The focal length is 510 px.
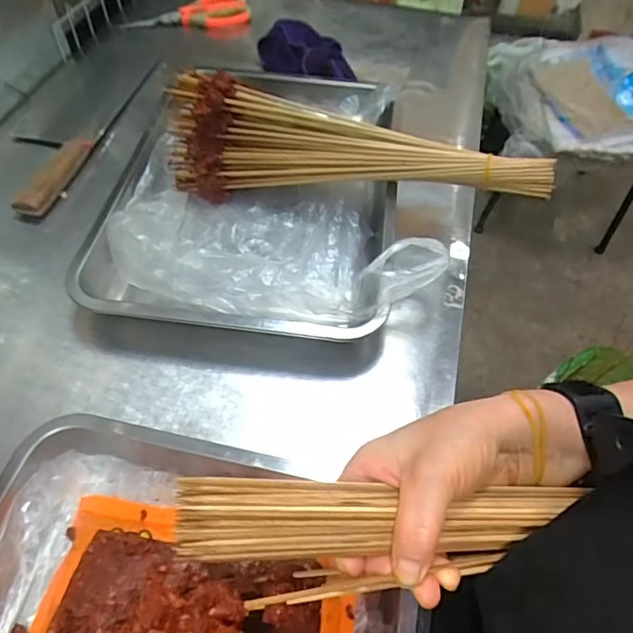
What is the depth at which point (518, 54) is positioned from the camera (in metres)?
1.28

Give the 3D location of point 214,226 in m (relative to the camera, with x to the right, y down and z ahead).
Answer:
(-0.111, -0.098, 0.555)

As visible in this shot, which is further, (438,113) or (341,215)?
(438,113)

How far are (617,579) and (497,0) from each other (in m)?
1.80

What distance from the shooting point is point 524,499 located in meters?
0.28

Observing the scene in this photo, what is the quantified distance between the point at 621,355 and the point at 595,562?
2.432 feet

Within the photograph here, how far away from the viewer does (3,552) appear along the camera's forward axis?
33.7cm

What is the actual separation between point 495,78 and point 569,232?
447mm

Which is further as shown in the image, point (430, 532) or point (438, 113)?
point (438, 113)

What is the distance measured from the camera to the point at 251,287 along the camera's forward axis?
461 mm

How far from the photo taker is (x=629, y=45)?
120.8 centimetres

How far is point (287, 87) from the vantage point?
688 mm

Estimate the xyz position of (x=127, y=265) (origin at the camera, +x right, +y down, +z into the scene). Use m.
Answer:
(-0.173, -0.047, 0.469)

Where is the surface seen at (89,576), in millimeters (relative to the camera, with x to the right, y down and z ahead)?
(-150, 171, 336)

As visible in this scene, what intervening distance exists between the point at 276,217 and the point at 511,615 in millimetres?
431

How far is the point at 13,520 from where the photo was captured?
1.148 feet

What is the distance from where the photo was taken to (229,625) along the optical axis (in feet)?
0.76

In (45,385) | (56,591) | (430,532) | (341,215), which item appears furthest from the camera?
(341,215)

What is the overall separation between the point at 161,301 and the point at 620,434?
1.313 feet

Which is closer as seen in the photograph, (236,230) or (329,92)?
(236,230)

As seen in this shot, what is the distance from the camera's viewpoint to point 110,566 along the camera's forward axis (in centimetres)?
33.9

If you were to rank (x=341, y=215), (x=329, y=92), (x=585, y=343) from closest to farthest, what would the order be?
1. (x=341, y=215)
2. (x=329, y=92)
3. (x=585, y=343)

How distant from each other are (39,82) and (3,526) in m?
0.64
